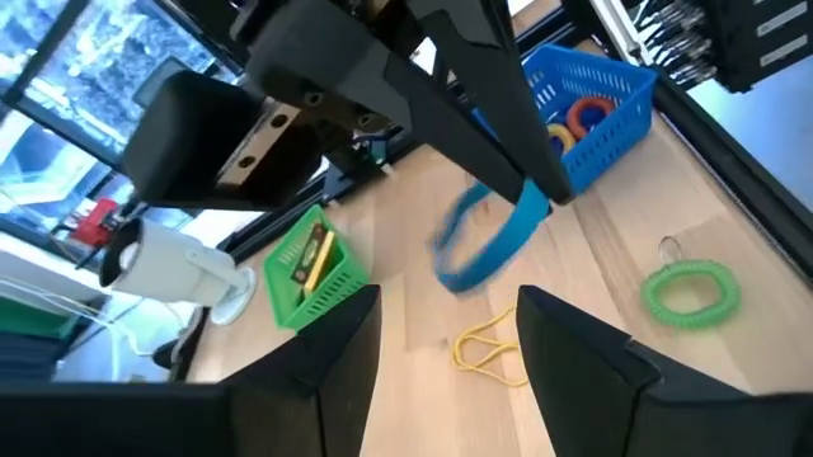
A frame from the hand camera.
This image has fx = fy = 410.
Q: Which way must you shift to be aligned with the blue tray at column 597, row 89: left or right?
A. left
B. right
A: B
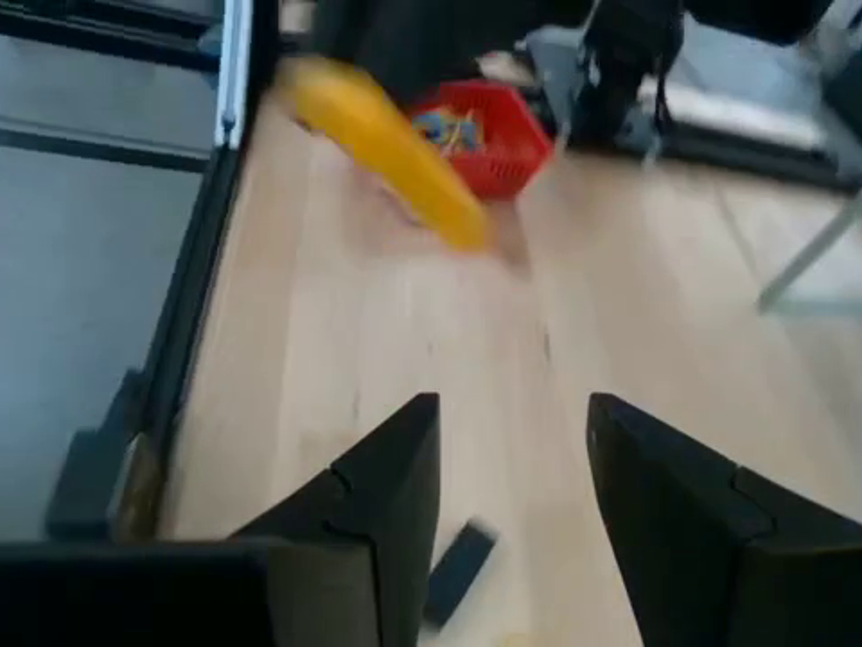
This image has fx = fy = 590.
Q: Which way must you shift to be aligned with the small black clip at column 460, row 576: left or right?
A. left
B. right
A: A
